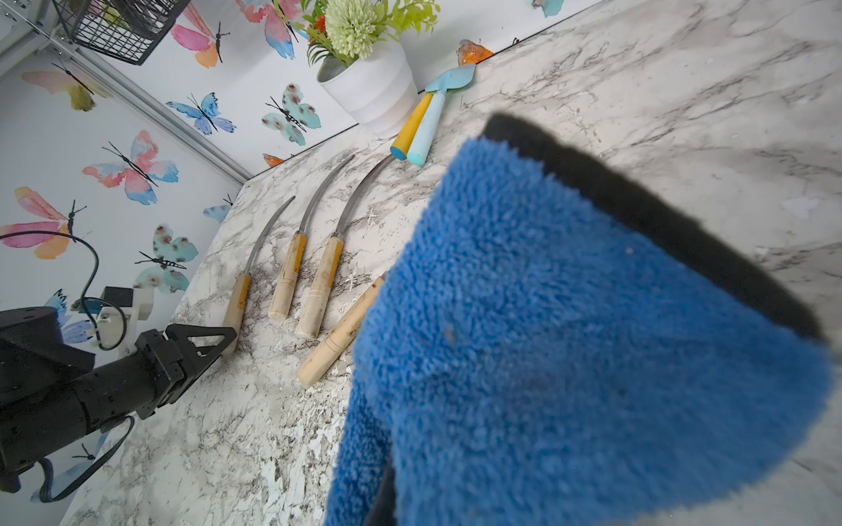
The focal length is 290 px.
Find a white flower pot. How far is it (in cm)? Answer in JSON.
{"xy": [372, 88], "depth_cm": 39.3}
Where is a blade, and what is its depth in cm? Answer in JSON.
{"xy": [308, 212], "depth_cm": 48.6}
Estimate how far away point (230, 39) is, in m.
0.516
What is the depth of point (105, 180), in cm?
58.7
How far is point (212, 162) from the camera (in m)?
0.740
